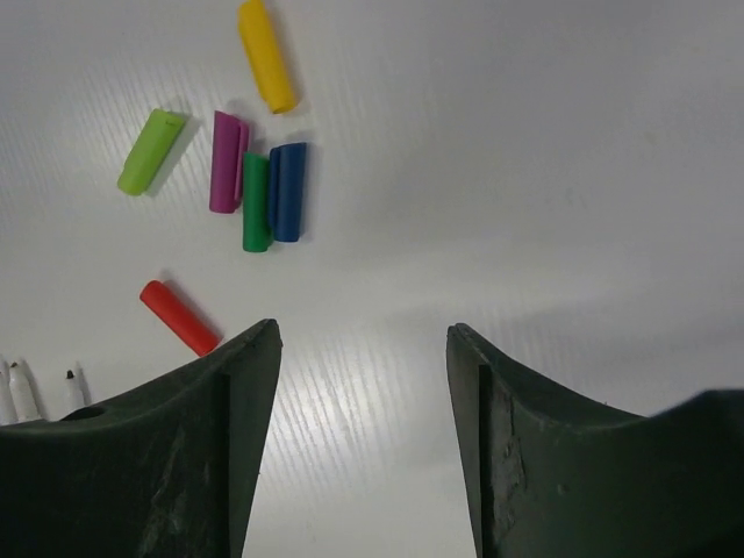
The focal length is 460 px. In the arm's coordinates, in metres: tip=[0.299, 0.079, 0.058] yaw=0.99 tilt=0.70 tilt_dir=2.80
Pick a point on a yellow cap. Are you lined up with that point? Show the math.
Yellow cap: at (254, 23)
Going straight down, the gripper lands at: (396, 291)
Gap right in the image ~ -0.056 m
Gap up in the image ~ 0.107 m
Image right, in the arm's axes = (cos(yaw), sin(yaw)) = (cos(0.99), sin(0.99)) = (0.549, 0.836)
Image up, in the arm's axes = (-sin(yaw), cos(yaw)) = (-0.836, 0.549)
Move = gap right * image right + gap up * image up = -0.056 * (0.549, 0.836) + 0.107 * (-0.836, 0.549) = (-0.120, 0.012) m
Target = tip + move = (0.299, 0.079) + (-0.120, 0.012) = (0.179, 0.091) m
Distance to move = sqrt((-0.120)**2 + 0.012**2) = 0.121 m
Lined up (within 0.02 m)? 0.121 >= 0.02, so no
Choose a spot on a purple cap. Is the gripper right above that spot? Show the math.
Purple cap: at (230, 130)
Going straight down, the gripper lands at: (396, 291)
Gap right in the image ~ -0.068 m
Gap up in the image ~ 0.067 m
Image right, in the arm's axes = (cos(yaw), sin(yaw)) = (cos(0.99), sin(0.99)) = (0.549, 0.836)
Image up, in the arm's axes = (-sin(yaw), cos(yaw)) = (-0.836, 0.549)
Move = gap right * image right + gap up * image up = -0.068 * (0.549, 0.836) + 0.067 * (-0.836, 0.549) = (-0.093, -0.020) m
Target = tip + move = (0.299, 0.079) + (-0.093, -0.020) = (0.206, 0.059) m
Distance to move = sqrt((-0.093)**2 + (-0.020)**2) = 0.095 m
Lined up (within 0.02 m)? 0.095 >= 0.02, so no
